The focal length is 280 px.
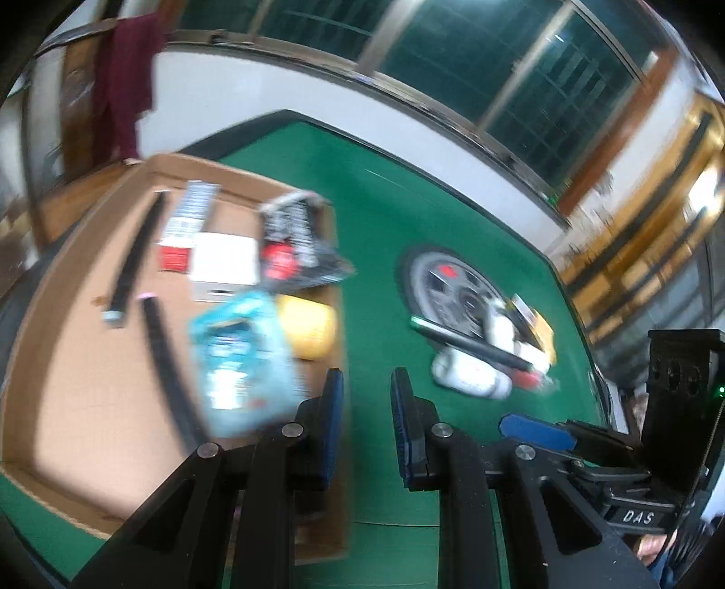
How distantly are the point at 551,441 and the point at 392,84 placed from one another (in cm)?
142.3

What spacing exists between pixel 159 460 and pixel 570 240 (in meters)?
1.89

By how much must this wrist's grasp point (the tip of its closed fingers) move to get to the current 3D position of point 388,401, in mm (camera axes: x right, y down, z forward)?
(19, 35, 68)

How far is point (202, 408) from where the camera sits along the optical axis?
12.9 cm

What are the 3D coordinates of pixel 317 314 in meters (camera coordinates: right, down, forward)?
(-0.028, 0.004, 0.165)

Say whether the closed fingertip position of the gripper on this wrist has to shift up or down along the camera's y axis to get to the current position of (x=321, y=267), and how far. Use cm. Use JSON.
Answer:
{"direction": "up", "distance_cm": 6.2}

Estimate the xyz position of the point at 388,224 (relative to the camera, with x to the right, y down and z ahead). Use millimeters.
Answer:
(33, -114, 364)

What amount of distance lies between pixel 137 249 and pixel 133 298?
3.9 centimetres

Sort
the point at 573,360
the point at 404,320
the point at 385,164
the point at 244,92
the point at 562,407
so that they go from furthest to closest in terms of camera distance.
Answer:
1. the point at 244,92
2. the point at 385,164
3. the point at 573,360
4. the point at 562,407
5. the point at 404,320

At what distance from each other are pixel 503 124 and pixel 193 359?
5.231 ft

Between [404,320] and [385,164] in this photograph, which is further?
[385,164]

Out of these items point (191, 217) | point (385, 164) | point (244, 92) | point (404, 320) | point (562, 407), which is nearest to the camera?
point (191, 217)

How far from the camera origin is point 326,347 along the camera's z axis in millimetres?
165

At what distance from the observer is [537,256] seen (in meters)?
0.69

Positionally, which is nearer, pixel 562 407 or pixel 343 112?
pixel 562 407

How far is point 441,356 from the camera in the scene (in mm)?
243

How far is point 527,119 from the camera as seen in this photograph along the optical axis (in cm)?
103.2

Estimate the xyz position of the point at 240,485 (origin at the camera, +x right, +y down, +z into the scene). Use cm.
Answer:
(-3.4, 5.0, 6.1)

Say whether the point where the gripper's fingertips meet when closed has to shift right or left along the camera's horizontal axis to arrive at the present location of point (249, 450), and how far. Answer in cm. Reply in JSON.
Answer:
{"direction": "left", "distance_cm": 3.3}

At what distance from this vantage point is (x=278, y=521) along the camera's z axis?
0.04m

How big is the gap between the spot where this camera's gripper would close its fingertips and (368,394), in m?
0.07

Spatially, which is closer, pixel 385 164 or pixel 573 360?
pixel 573 360

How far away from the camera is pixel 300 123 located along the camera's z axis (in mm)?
504

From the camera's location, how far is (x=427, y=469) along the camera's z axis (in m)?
0.07

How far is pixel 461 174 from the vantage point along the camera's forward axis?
3.910 ft

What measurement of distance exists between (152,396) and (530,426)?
0.23 meters

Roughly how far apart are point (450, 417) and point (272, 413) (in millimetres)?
153
